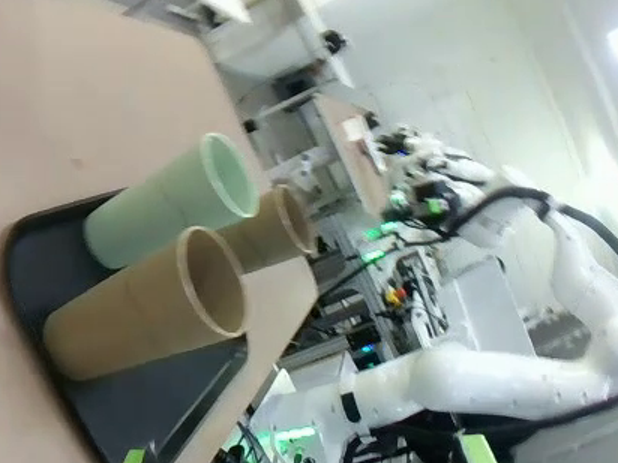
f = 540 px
Query: What depth would a depth sensor at the camera report for the tan cup at (174, 303), in inches?
Result: It's about 14.0 in away.
Query: How far from the camera would you say the tray is, in inches?
Result: The depth is 18.6 in.
Query: Set the gripper width for the tan cup at (174, 303): how wide is it, in inches?
Result: 2.7 in or so.
